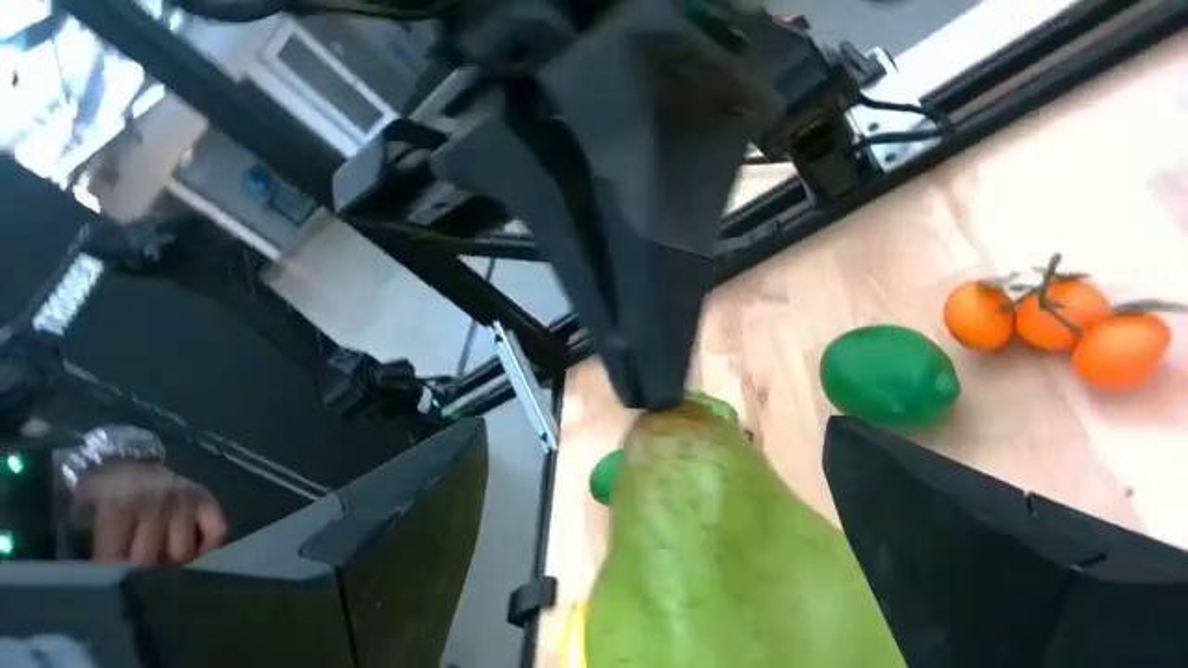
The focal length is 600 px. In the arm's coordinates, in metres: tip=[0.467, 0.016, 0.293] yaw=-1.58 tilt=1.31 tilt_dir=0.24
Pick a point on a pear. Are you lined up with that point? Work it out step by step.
Pear: at (745, 546)
Where the gripper would land if it went straight down: (746, 510)
Error right in the image ≈ -0.004 m
Error up in the image ≈ -0.005 m
Image right, in the arm's axes = (cos(yaw), sin(yaw)) = (cos(-1.58), sin(-1.58)) = (-0.009, -1.000)
Image up, in the arm's axes = (-sin(yaw), cos(yaw)) = (1.000, -0.009)
Move = error right × image right + error up × image up = -0.004 × (-0.009, -1.000) + (-0.005) × (1.000, -0.009) = (-0.005, 0.004) m
Target = tip + move = (0.467, 0.016) + (-0.005, 0.004) = (0.462, 0.020) m
Distance to move = √((-0.005)² + 0.004²) = 0.006 m
Lined up (within 0.02 m)? 0.006 < 0.02, so yes
